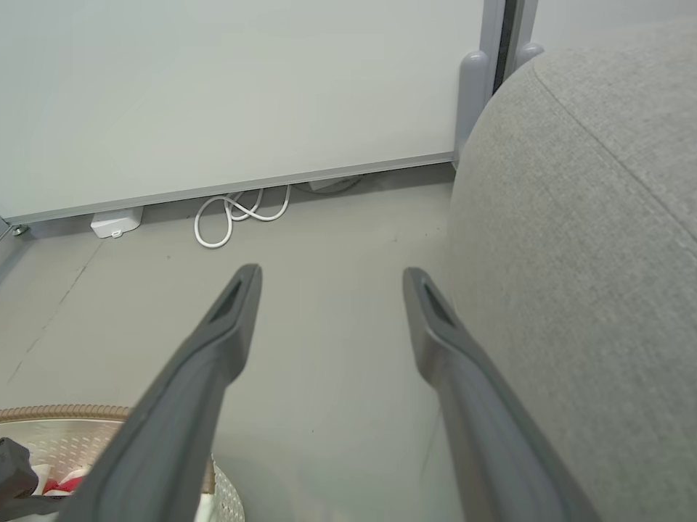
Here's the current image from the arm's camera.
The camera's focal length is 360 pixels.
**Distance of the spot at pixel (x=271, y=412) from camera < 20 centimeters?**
No.

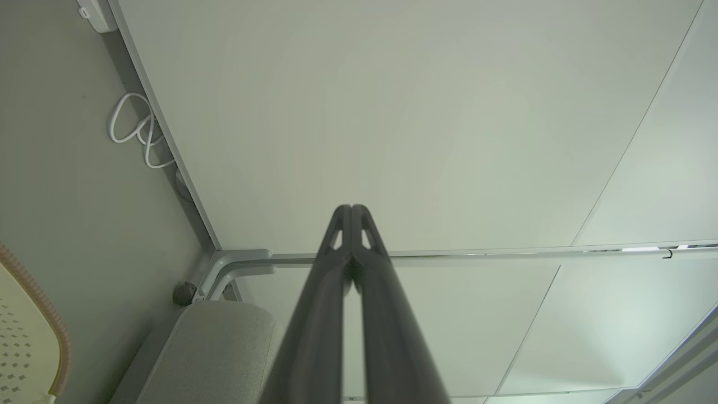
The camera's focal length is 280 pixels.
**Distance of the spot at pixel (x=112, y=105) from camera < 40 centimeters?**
No.

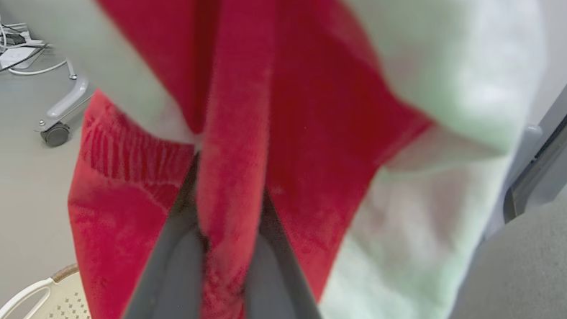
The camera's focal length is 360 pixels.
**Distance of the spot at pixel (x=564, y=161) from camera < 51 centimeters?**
No.

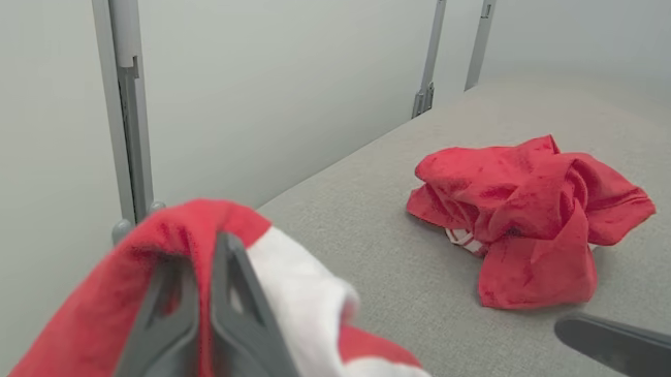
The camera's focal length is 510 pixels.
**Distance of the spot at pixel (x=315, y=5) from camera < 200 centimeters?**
Yes.

